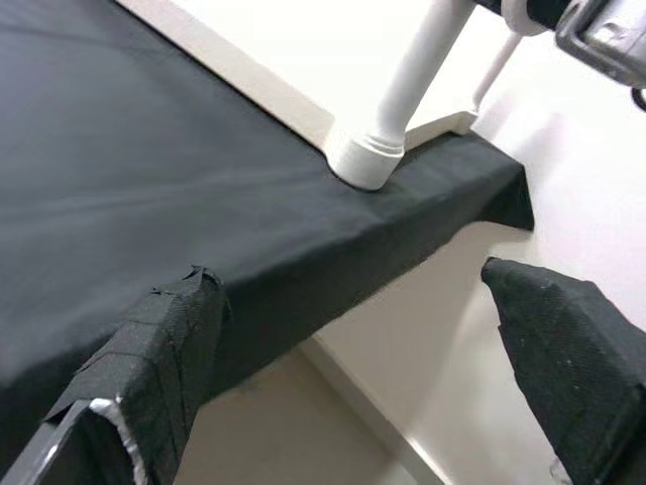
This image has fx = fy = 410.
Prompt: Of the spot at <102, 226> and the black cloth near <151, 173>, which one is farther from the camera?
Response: The black cloth near <151, 173>.

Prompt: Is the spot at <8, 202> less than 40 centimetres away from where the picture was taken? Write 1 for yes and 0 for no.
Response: 1

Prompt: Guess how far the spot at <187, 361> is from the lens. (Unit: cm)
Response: I'd say 7.7 centimetres.

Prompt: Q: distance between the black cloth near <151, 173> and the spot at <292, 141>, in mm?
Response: roughly 127 millimetres

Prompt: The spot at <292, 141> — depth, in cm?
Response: That's 31.8 centimetres.

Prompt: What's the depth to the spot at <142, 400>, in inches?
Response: It's about 2.5 inches away.

